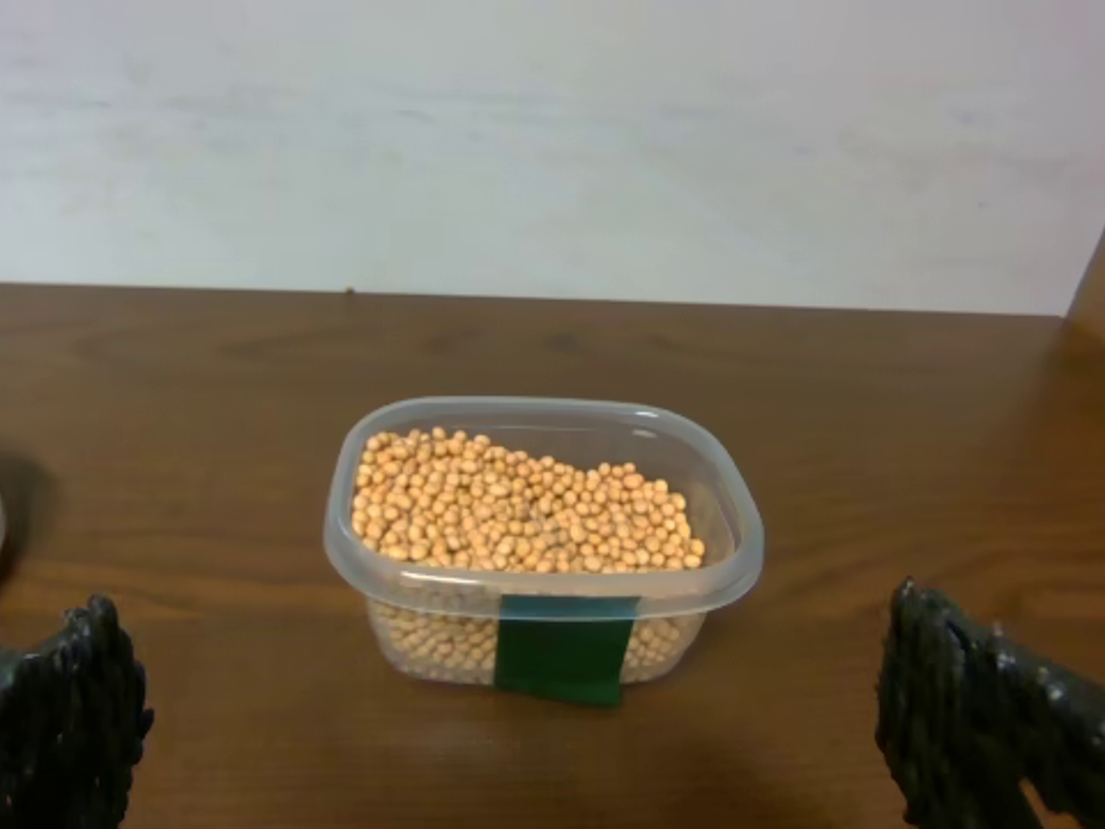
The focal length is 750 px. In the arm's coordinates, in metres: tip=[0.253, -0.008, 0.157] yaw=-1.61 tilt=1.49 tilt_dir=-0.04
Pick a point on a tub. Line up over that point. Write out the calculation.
Tub: at (742, 549)
Going straight down, the gripper lands: below the picture
Offset right in the picture ~ 0.090 m
Offset up in the picture ~ 0.137 m
Picture right, in the arm's axes = (cos(yaw), sin(yaw)) = (cos(-1.61), sin(-1.61)) = (-0.039, -0.999)
Picture up, in the arm's axes = (-sin(yaw), cos(yaw)) = (0.999, -0.039)
Move = offset right * picture right + offset up * picture up = 0.090 * (-0.039, -0.999) + 0.137 * (0.999, -0.039) = (0.133, -0.095) m
Goal = tip + move = (0.253, -0.008) + (0.133, -0.095) = (0.386, -0.103) m
Length of the move = sqrt(0.133**2 + (-0.095)**2) = 0.163 m
Lined up before moving (within 0.02 m)? 0.163 >= 0.02, so no
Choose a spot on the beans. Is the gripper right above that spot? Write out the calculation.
Beans: at (535, 507)
Going straight down, the gripper lands: below the picture
Offset right in the picture ~ 0.021 m
Offset up in the picture ~ 0.180 m
Picture right, in the arm's axes = (cos(yaw), sin(yaw)) = (cos(-1.61), sin(-1.61)) = (-0.039, -0.999)
Picture up, in the arm's axes = (-sin(yaw), cos(yaw)) = (0.999, -0.039)
Move = offset right * picture right + offset up * picture up = 0.021 * (-0.039, -0.999) + 0.180 * (0.999, -0.039) = (0.179, -0.028) m
Goal = tip + move = (0.253, -0.008) + (0.179, -0.028) = (0.432, -0.036) m
Length of the move = sqrt(0.179**2 + (-0.028)**2) = 0.181 m
Lined up (within 0.02 m)? 0.181 >= 0.02, so no
